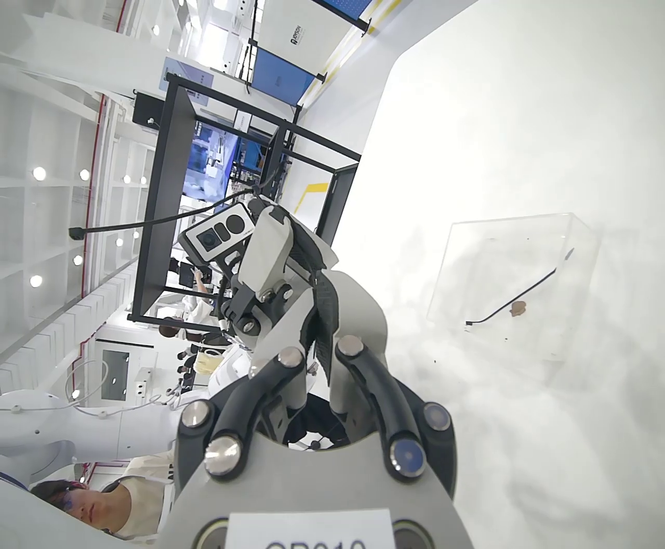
The depth of the spot at [139, 85] is 2.248 metres.
The spot at [442, 353] sits 0.257 metres from the camera.
The spot at [332, 325] and the spot at [139, 85] are 3.361 metres apart.
Straight-line distance, the spot at [133, 161] to the spot at [442, 353]: 4.891 metres.
